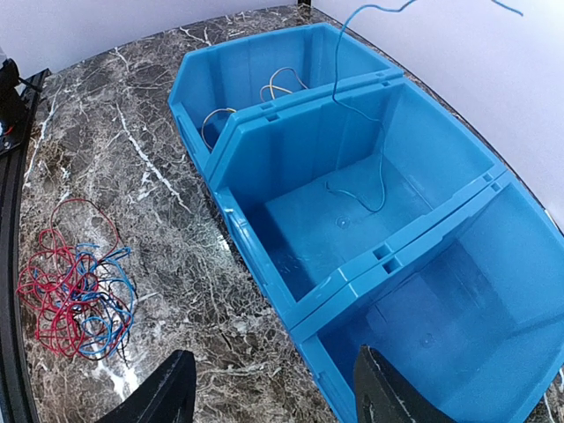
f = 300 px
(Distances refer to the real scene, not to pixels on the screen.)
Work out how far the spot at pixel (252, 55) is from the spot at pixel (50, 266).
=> approx 35.7 centimetres
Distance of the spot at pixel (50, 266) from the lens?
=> Depth: 28.5 centimetres.
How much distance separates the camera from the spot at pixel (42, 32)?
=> The spot at pixel (42, 32) sits about 47.4 centimetres away.
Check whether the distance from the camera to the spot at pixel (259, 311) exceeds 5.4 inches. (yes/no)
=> Yes.
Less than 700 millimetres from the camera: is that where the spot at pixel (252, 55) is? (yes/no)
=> Yes.
